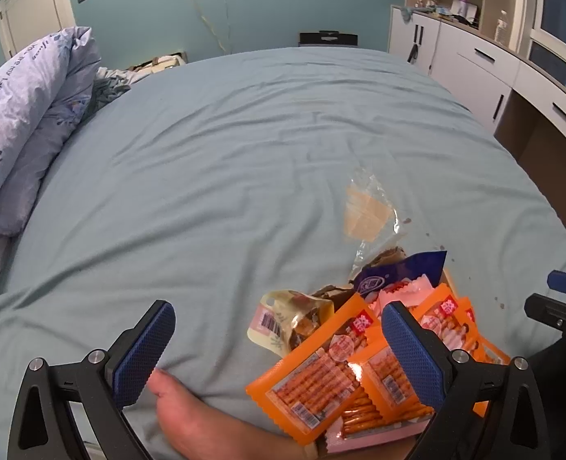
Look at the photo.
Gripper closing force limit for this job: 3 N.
Depth of the spot at pixel (236, 41) minus depth of the light blue bed sheet at (221, 163)? Roughly is fine.
=> Approx. 41in.
What's the range from the camera to the spot at pixel (474, 302)? Roughly is fine.
=> Approx. 9in.
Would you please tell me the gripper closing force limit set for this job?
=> The gripper closing force limit is 3 N.
Distance of the beige pouch at (286, 320) from the lens? Roughly is fine.
=> Approx. 7in.
Range to the dark blue bag at (400, 272)? Roughly is fine.
=> Approx. 8in.
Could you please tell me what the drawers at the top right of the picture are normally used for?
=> They are normally used for storing household belongings.
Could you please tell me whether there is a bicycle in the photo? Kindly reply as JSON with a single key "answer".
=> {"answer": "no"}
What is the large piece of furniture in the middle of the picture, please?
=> A bed.
